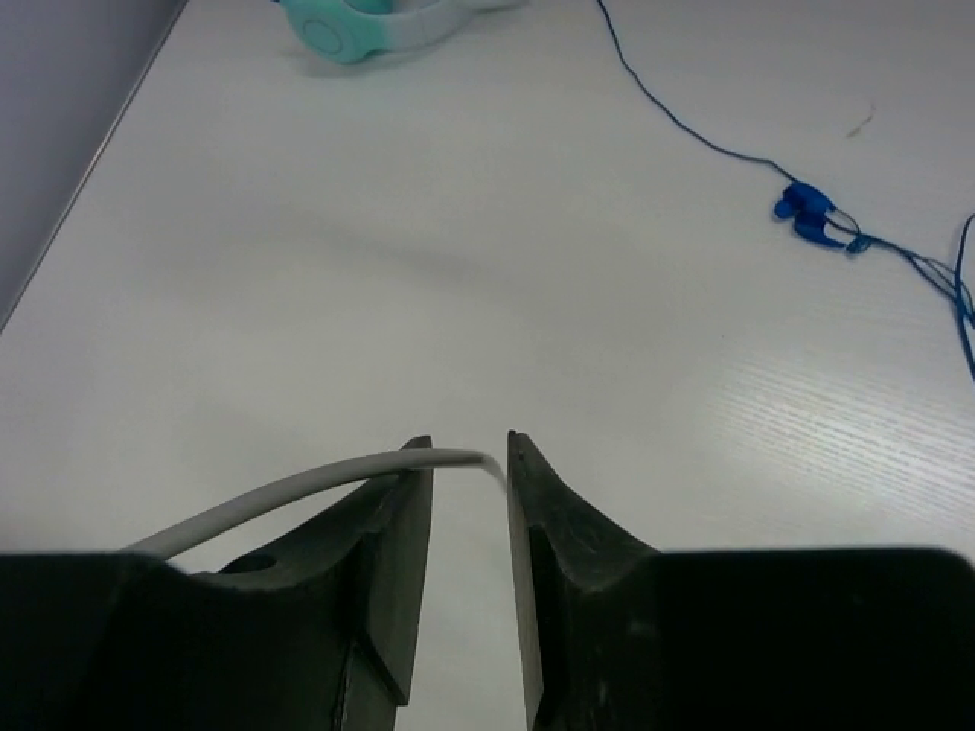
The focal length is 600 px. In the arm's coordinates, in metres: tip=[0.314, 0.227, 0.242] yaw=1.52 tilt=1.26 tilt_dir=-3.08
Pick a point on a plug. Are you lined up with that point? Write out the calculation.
Plug: pixel (808, 204)
Spot straight below the gripper: (609, 534)
Offset right in the picture ≈ 0.132 m
Offset up in the picture ≈ 0.180 m
Picture right, in the arm's axes = (cos(yaw), sin(yaw)) = (cos(1.52), sin(1.52)) = (0.051, 0.999)
Picture up, in the arm's axes = (-sin(yaw), cos(yaw)) = (-0.999, 0.051)
Move = offset right · picture right + offset up · picture up = 0.132 · (0.051, 0.999) + 0.180 · (-0.999, 0.051) = (-0.173, 0.141) m
Target = tip + move = (0.314, 0.227) + (-0.173, 0.141) = (0.141, 0.368) m
Length of the move = √((-0.173)² + 0.141²) = 0.223 m
Lined up (within 0.02 m)? 0.223 ≥ 0.02, so no
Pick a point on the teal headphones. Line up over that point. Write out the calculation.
Teal headphones: pixel (357, 23)
Spot straight below the gripper: (609, 534)
Offset right in the picture ≈ -0.154 m
Offset up in the picture ≈ 0.382 m
Picture right, in the arm's axes = (cos(yaw), sin(yaw)) = (cos(1.52), sin(1.52)) = (0.051, 0.999)
Picture up, in the arm's axes = (-sin(yaw), cos(yaw)) = (-0.999, 0.051)
Move = offset right · picture right + offset up · picture up = -0.154 · (0.051, 0.999) + 0.382 · (-0.999, 0.051) = (-0.389, -0.134) m
Target = tip + move = (0.314, 0.227) + (-0.389, -0.134) = (-0.075, 0.093) m
Length of the move = √((-0.389)² + (-0.134)²) = 0.411 m
Lined up before the move (within 0.02 m)? 0.411 ≥ 0.02, so no
